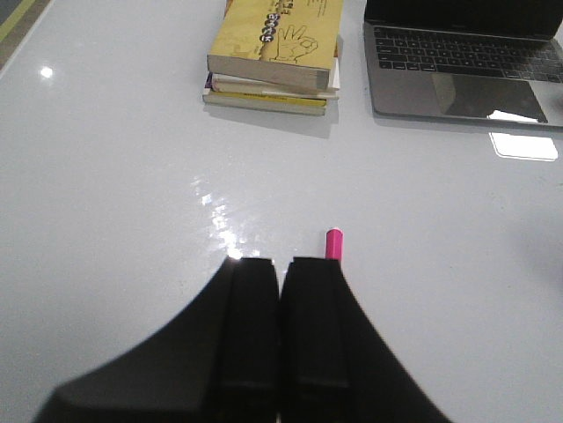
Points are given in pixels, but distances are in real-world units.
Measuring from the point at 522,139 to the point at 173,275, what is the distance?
17.55 inches

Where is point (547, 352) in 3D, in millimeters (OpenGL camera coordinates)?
(228, -138, -373)

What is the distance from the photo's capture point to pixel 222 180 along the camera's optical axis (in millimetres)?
467

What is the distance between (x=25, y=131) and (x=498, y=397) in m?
0.54

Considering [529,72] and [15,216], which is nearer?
[15,216]

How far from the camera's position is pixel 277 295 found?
101 mm

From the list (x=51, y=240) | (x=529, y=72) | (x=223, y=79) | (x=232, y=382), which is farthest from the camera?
(x=529, y=72)

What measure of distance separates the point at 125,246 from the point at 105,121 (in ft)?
0.59

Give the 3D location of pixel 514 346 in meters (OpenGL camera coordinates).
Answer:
(0.199, -0.133, -0.374)

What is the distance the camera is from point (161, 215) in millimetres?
434

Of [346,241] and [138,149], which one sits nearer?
[346,241]

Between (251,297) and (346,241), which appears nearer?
(251,297)

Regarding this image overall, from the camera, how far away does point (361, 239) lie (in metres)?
0.43

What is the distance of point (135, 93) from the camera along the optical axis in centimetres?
54.4

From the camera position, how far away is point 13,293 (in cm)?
37.3

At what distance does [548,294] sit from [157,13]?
2.051 ft

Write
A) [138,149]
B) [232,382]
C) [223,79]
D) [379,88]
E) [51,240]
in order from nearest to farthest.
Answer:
1. [232,382]
2. [51,240]
3. [138,149]
4. [223,79]
5. [379,88]

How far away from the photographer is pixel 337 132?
527mm

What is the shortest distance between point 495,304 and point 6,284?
0.44m

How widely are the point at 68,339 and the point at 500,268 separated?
0.39 metres

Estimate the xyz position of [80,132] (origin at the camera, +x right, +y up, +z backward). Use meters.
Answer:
(-0.230, 0.068, -0.496)

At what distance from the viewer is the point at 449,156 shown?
0.51 meters

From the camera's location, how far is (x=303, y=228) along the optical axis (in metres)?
0.44
